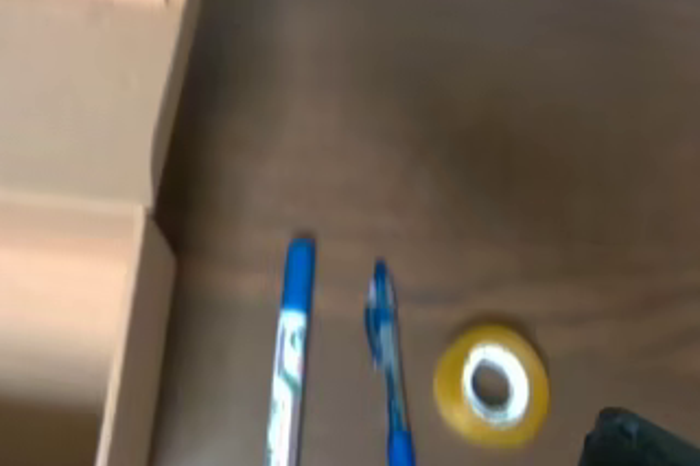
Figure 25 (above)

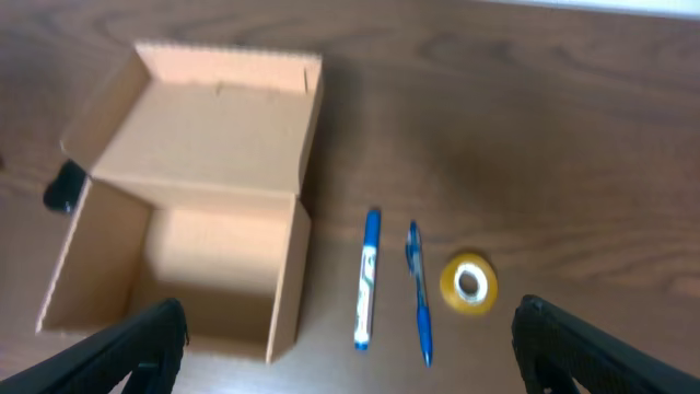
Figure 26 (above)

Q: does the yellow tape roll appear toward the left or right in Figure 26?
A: Right.
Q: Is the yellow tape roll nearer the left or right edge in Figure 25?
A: Right.
